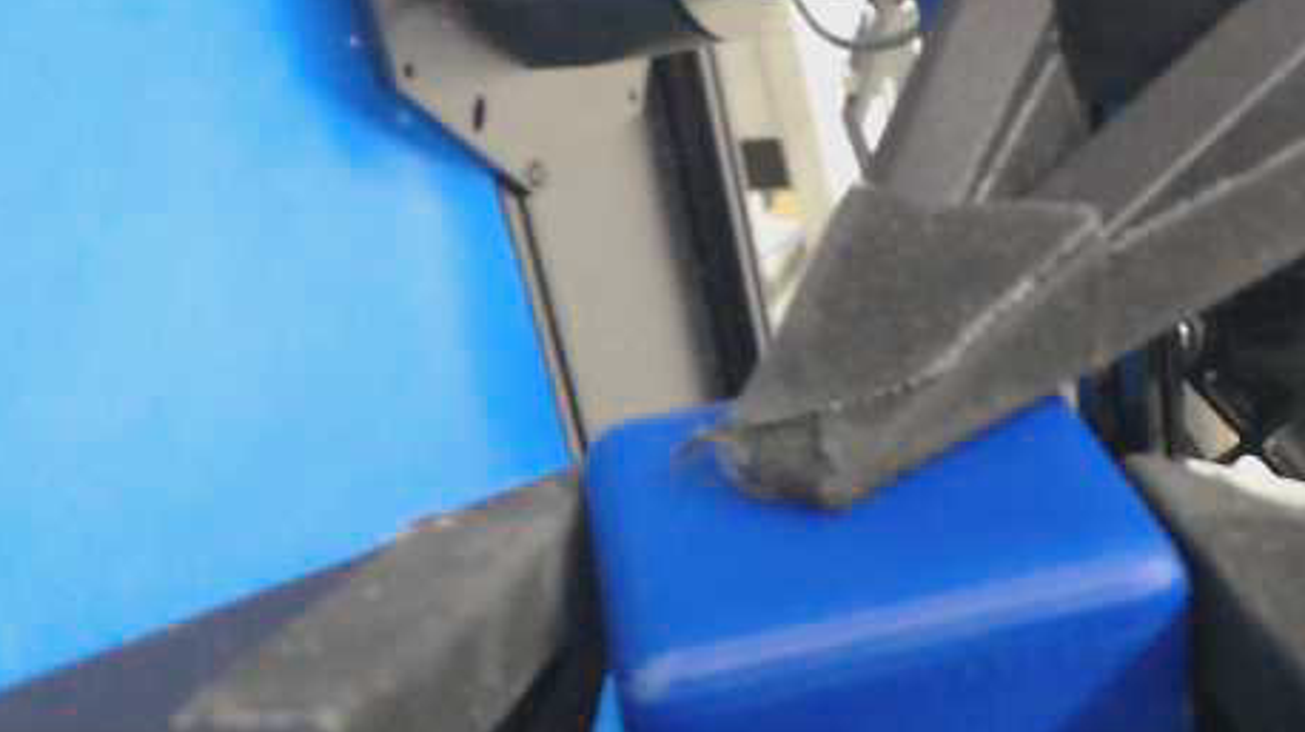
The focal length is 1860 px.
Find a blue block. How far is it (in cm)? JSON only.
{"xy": [907, 707], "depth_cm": 12.5}
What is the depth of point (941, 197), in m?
0.166
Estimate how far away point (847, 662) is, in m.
0.122
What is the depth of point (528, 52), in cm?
57.2
